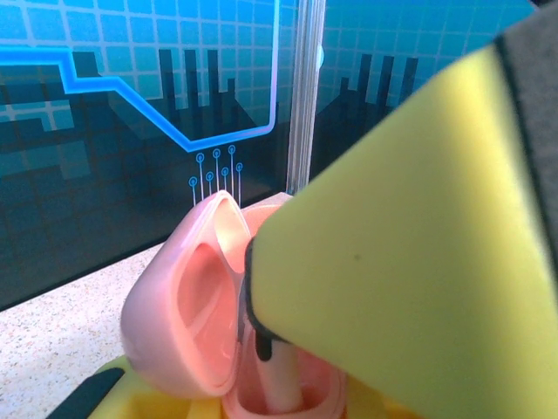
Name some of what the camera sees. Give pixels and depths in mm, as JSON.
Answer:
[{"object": "pale stem", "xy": [279, 384], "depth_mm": 60}]

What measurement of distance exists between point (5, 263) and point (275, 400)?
47.9 centimetres

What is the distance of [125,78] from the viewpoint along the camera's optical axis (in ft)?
1.473

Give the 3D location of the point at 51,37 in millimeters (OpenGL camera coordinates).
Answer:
(-253, 191, -374)

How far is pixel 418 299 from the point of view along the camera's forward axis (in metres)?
0.029

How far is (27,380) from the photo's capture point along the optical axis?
335mm

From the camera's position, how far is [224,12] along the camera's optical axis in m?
0.531

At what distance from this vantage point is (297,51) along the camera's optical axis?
677 mm

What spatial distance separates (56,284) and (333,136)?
0.559 meters

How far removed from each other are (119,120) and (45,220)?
0.160 meters

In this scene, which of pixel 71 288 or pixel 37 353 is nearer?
pixel 37 353

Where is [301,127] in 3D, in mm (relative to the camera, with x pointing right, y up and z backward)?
(48, 178, -737)

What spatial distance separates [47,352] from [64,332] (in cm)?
2.8

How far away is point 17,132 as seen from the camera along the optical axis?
37.7 centimetres

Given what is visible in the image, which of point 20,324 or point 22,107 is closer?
point 22,107

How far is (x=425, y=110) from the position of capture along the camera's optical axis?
0.095 feet

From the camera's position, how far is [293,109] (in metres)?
0.726

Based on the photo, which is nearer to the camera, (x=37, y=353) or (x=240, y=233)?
(x=240, y=233)
